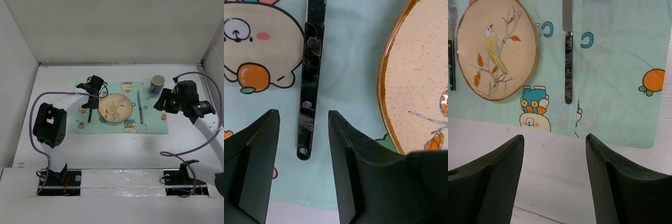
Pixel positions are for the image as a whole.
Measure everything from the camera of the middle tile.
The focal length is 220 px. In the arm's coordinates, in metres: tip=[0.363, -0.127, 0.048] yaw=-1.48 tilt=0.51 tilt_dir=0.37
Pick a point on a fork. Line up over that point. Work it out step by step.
Fork: at (312, 63)
Spot straight below the gripper: (306, 102)
Error right in the picture ≈ 0.005 m
Error up in the picture ≈ 0.031 m
Picture right, in the arm's axes = (cos(yaw), sin(yaw)) = (cos(-1.48), sin(-1.48)) = (0.091, -0.996)
Picture up, in the arm's axes = (-sin(yaw), cos(yaw)) = (0.996, 0.091)
Move = error right × picture right + error up × picture up = 0.005 × (0.091, -0.996) + 0.031 × (0.996, 0.091) = (0.031, -0.002) m
Goal = tip + move = (0.363, -0.127) + (0.031, -0.002) = (0.394, -0.129) m
Distance to move = √(0.031² + (-0.002)²) = 0.031 m
Already lined up (within 0.02 m)? 0.031 ≥ 0.02, so no
